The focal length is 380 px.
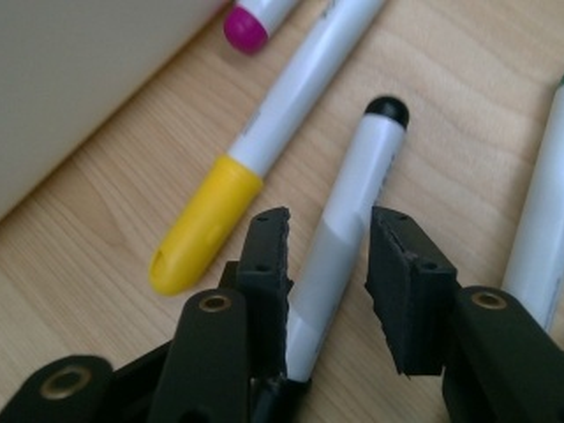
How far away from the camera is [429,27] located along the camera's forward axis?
0.130 meters

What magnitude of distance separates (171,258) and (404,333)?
7.4cm

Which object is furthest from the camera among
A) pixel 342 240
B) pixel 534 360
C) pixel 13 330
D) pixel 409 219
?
pixel 13 330

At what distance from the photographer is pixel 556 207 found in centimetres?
10.5

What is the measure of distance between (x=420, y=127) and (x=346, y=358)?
0.260 feet

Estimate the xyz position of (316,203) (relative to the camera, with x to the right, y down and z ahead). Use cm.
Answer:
(1.2, -0.3, 12.8)

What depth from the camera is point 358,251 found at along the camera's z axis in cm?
11.7

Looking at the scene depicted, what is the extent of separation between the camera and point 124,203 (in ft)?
0.449

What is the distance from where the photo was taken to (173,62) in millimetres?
141

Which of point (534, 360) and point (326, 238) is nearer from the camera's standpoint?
point (534, 360)

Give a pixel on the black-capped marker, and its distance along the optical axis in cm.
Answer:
[355, 212], 11.3 cm

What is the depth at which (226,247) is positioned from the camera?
0.129 meters

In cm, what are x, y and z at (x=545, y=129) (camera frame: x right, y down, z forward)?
(8.1, -2.5, 11.5)

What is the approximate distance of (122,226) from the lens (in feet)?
0.446

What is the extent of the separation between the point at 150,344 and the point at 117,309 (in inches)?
0.66

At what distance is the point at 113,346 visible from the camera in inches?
5.15

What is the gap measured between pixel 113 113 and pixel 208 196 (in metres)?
0.055
